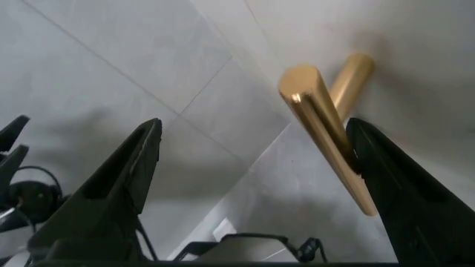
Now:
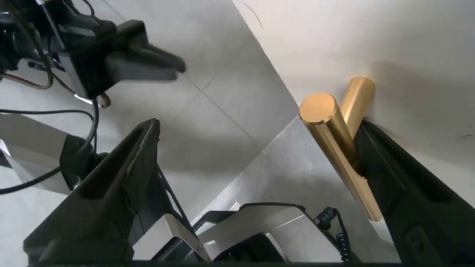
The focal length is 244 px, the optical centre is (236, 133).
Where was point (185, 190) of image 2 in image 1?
[171, 215]
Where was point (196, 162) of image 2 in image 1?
[180, 186]
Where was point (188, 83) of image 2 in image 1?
[166, 108]
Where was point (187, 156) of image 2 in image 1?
[170, 181]
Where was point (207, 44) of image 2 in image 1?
[181, 68]
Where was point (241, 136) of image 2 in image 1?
[225, 156]
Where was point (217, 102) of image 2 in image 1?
[197, 125]
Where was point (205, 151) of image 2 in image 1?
[189, 174]
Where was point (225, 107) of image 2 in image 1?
[205, 128]
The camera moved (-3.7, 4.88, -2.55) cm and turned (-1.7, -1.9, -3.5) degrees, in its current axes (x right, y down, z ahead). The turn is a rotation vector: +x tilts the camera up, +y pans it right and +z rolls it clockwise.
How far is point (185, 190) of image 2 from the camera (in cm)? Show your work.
In image 1: (171, 215)
Lens distortion: small
Corrected for the turn = (171, 215) rotated by (1.7, 1.9, 3.5) degrees = (176, 203)
Parallax in y = 203 − 190 = 13 px
Pixels from centre = 203 − 133 = 70 px
Depth = (focal length × move down − pixels from centre × move ahead) / parallax = (244 × 4.88 − 70 × (-2.55)) / 13 = (1190.72 − (-178.5)) / 13 = 1369.22 / 13 = 105.3 cm
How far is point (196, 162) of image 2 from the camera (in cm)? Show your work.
In image 1: (180, 186)
Lens distortion: small
Corrected for the turn = (180, 186) rotated by (1.7, 1.9, 3.5) degrees = (186, 175)
Parallax in y = 175 − 162 = 13 px
Pixels from centre = 175 − 133 = 42 px
Depth = (focal length × move down − pixels from centre × move ahead) / parallax = (244 × 4.88 − 42 × (-2.55)) / 13 = (1190.72 − (-107.1)) / 13 = 1297.82 / 13 = 99.8 cm
